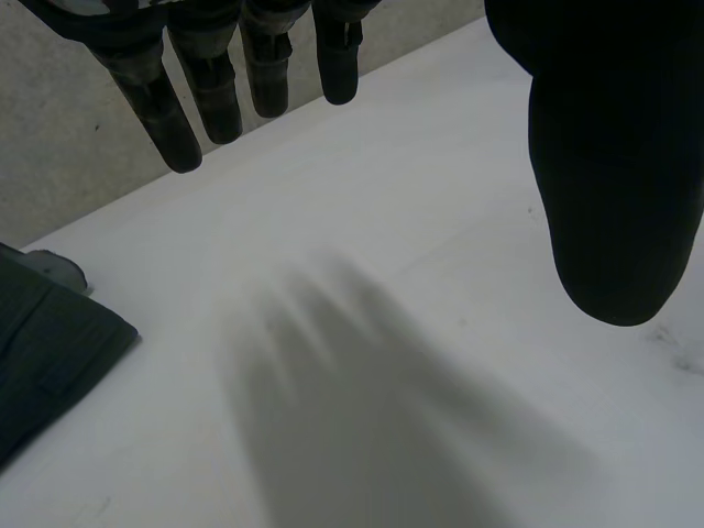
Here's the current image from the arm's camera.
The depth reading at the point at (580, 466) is 0.135 m.
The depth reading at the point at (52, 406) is 0.243 m.
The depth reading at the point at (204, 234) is 0.397 m.
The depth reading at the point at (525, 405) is 0.157 m.
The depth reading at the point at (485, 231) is 0.252 m.
